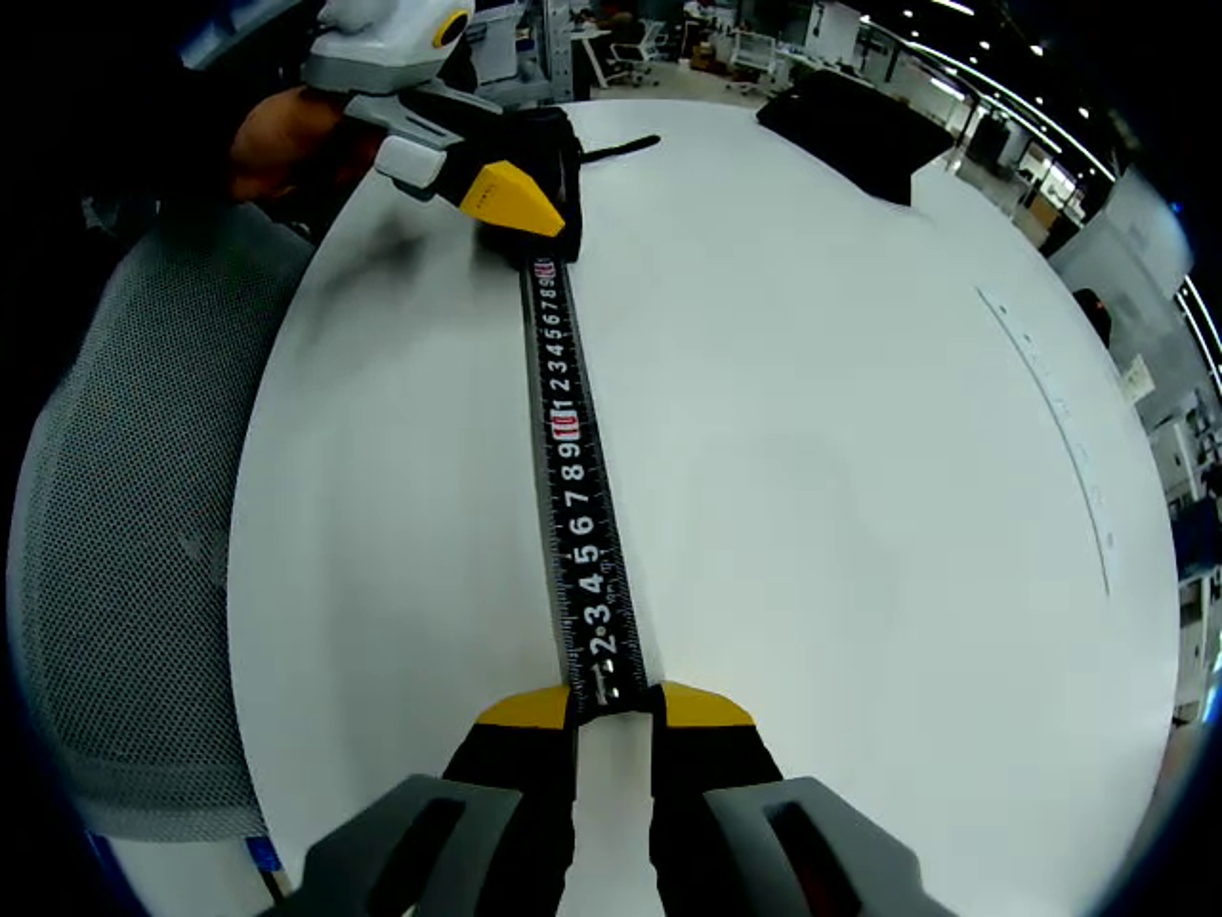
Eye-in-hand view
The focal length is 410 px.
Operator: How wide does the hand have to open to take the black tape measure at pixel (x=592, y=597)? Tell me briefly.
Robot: The real-world width of the black tape measure at pixel (x=592, y=597) is close to 2.3 cm.
